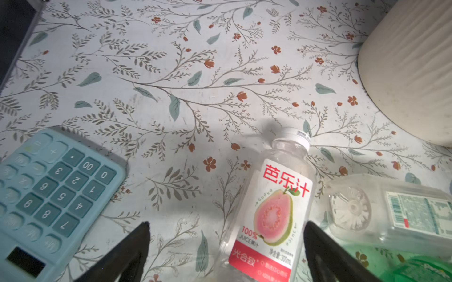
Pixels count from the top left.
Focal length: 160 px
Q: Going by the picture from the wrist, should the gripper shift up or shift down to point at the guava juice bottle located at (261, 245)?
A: down
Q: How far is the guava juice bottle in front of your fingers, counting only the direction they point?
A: approximately 0.022 m
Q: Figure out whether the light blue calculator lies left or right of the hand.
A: left
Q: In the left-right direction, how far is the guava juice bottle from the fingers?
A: right by 0.031 m
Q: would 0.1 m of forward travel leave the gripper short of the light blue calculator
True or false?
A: false
